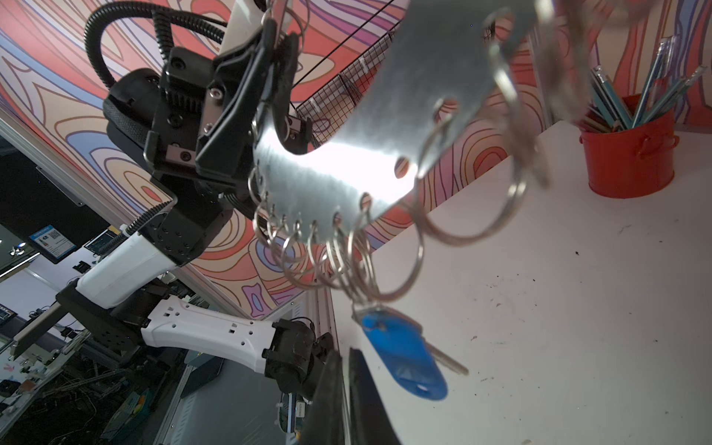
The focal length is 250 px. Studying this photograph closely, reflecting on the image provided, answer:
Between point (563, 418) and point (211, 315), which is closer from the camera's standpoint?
point (563, 418)

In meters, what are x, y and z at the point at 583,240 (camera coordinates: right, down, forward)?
(0.377, 0.027, 0.386)

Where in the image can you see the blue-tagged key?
(402, 354)

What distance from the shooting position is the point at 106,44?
47.0 centimetres

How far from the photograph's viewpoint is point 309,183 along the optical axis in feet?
0.25

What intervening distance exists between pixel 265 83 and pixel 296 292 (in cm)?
70.4

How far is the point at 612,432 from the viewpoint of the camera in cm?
24.6

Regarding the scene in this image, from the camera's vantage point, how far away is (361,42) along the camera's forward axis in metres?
0.52

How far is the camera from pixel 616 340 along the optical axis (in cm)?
28.8

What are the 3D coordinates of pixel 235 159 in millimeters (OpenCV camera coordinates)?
(-59, -33, 139)

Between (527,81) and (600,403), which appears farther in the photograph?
(527,81)

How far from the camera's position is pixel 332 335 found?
0.56m

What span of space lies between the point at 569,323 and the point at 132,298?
0.61 m

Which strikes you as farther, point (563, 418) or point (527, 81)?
point (527, 81)

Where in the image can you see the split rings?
(308, 250)

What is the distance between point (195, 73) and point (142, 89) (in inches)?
3.56

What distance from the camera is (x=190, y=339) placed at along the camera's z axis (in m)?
0.39

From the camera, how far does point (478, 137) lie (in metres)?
0.66

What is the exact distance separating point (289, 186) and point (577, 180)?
600mm
